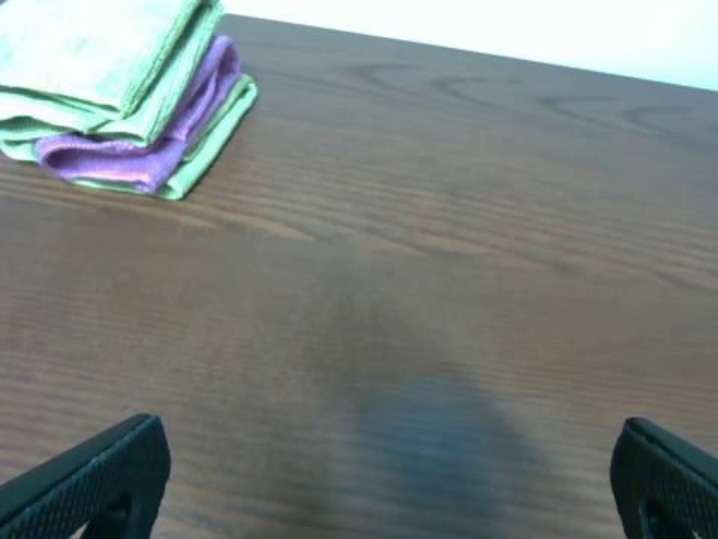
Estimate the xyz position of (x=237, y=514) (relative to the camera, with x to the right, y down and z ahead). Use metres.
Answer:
(-0.050, 0.101, 0.203)

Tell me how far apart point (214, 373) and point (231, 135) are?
21.2 cm

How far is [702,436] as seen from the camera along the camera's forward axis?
244mm

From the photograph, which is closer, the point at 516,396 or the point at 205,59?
the point at 516,396

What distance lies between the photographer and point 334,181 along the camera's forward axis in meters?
0.359

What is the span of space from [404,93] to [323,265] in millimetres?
243

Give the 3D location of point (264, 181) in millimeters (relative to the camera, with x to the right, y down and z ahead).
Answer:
(-67, -63, 353)

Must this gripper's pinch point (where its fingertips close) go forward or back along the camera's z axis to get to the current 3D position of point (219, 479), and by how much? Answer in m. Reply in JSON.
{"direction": "forward", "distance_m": 0.116}

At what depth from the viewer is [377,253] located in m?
0.313

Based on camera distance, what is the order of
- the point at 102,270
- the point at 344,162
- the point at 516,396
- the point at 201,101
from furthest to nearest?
the point at 344,162 > the point at 201,101 > the point at 102,270 > the point at 516,396

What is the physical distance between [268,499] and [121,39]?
0.274m

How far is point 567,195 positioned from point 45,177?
37.8cm

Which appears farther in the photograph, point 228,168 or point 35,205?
point 228,168

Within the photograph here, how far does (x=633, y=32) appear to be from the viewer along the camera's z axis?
53.2cm

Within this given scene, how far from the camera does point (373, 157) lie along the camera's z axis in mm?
385

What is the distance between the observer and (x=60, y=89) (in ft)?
0.908

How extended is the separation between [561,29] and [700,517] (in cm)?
59.2

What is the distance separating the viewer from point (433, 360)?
262 mm

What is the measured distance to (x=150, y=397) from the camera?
0.770 ft

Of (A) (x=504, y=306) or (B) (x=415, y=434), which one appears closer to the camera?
(B) (x=415, y=434)

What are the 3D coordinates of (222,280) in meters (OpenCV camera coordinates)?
(-0.079, 0.007, 0.287)

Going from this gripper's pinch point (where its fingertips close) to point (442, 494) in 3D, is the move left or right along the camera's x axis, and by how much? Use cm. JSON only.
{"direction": "right", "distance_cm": 3.3}

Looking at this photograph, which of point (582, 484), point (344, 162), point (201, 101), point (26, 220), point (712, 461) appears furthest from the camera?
point (344, 162)

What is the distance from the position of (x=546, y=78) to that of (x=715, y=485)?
543mm

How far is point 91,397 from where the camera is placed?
0.763 ft

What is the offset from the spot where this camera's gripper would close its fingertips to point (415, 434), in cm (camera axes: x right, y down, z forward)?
(2.3, 4.6, 13.7)

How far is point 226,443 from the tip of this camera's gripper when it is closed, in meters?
0.149
